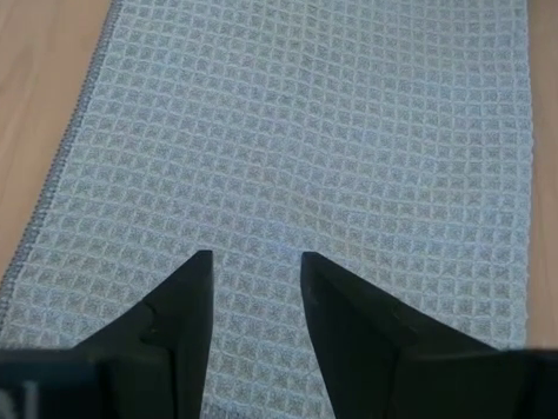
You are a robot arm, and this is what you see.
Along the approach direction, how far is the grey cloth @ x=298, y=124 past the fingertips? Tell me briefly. Close to 3.2 inches.
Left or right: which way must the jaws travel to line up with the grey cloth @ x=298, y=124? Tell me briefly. Should be right.
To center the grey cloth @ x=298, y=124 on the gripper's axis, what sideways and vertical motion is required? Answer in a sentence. Move 0.8 inches right and 1.2 inches up.
